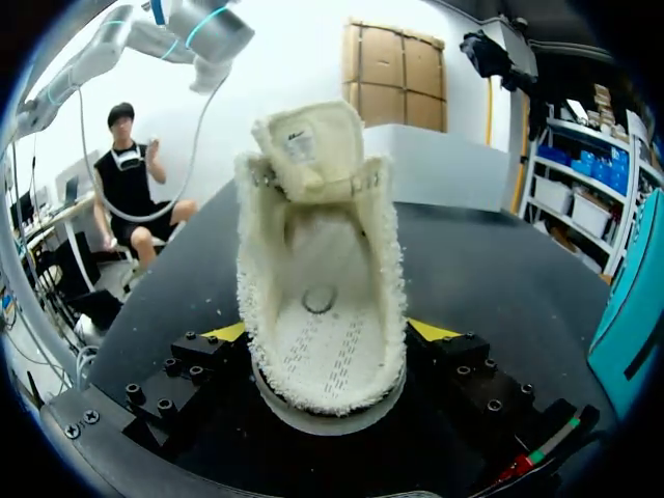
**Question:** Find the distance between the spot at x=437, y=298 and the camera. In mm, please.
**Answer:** Around 161 mm.

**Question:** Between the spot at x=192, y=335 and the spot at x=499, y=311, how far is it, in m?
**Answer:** approx 0.210 m

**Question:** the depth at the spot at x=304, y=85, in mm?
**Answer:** The spot at x=304, y=85 sits about 1228 mm away.

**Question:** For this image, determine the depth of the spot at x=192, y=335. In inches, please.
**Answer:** It's 2.8 in away.

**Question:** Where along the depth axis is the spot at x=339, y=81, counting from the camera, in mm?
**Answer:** It's about 1242 mm away.

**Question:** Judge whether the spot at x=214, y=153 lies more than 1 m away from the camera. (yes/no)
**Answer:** Yes.

